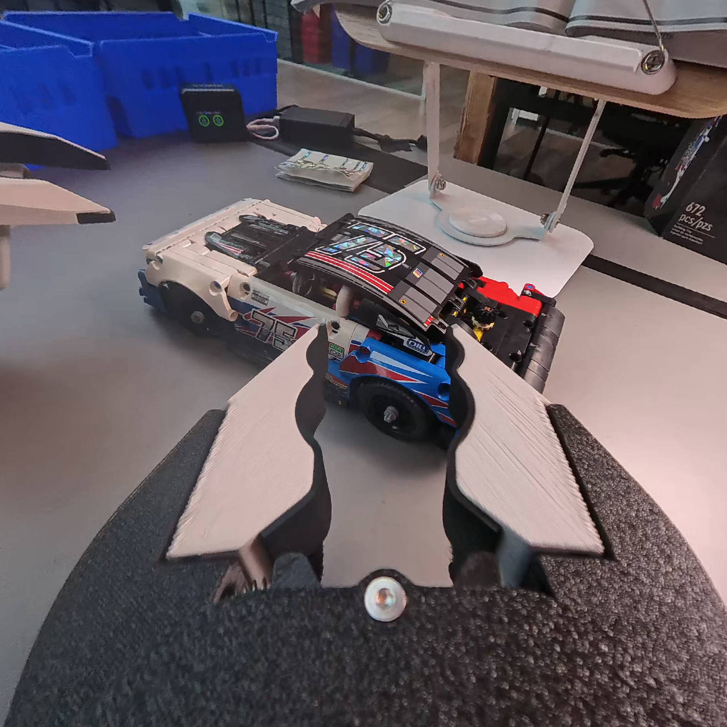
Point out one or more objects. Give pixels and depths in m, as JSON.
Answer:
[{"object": "car", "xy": [312, 287], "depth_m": 0.236}]

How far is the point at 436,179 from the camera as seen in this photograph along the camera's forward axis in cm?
41.1

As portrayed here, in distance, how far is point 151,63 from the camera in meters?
0.48

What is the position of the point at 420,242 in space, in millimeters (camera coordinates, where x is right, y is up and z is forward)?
(37, 77, 228)

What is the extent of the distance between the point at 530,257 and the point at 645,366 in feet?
0.49

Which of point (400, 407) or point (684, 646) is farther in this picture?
point (400, 407)

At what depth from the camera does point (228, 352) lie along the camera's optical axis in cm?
25.9

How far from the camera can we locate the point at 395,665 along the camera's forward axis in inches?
1.78

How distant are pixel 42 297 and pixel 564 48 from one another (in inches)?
15.71

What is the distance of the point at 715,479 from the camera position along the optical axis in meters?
0.20

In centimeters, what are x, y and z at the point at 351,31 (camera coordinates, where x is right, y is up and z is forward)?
(-0.9, 28.3, 31.3)

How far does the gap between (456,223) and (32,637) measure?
409 mm

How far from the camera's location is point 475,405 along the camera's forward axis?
0.09 m

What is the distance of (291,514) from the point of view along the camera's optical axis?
68 mm

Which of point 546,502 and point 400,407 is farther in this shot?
point 400,407

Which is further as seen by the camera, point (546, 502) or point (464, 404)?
point (464, 404)

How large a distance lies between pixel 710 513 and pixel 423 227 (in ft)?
1.07

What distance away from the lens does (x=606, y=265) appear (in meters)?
0.36
